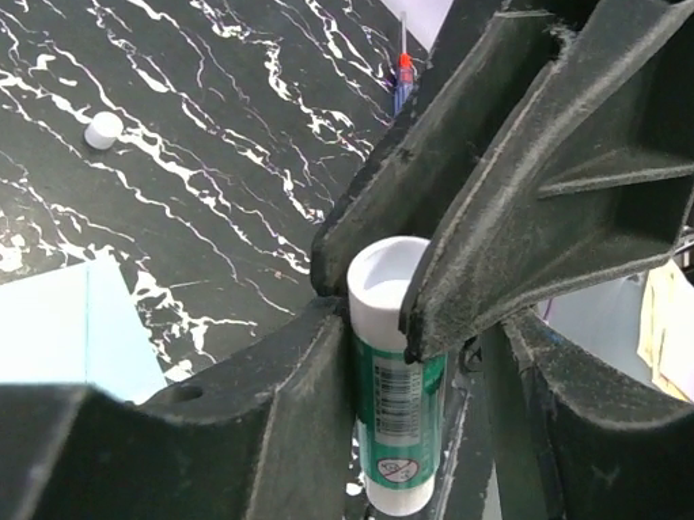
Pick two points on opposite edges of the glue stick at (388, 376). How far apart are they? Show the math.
True size ≈ 1.7 cm
Edges: (358, 379), (443, 373)
Apparent size = √((443 − 358)² + (379 − 373)²) = 85 px
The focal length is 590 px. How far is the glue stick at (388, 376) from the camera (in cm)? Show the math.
Distance = focal length × true size ÷ apparent size = 590 × 1.7 ÷ 85 = 11.8 cm
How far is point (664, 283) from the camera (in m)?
1.003
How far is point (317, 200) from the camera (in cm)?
55.6
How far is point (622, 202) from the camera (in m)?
0.141
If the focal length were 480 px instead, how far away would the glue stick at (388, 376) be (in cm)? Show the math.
Distance = focal length × true size ÷ apparent size = 480 × 1.7 ÷ 85 = 9.6 cm
